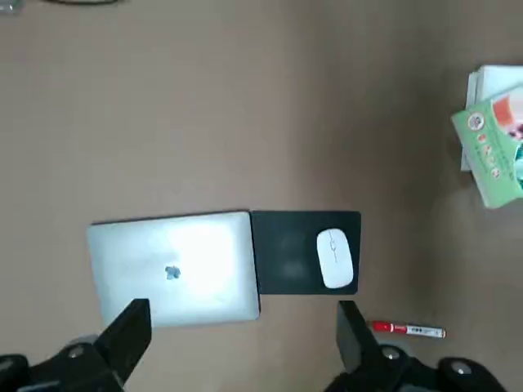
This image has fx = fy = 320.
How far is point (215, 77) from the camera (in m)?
0.563
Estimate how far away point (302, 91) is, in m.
0.567
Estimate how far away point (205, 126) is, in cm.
57.4
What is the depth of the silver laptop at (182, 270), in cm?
61.0
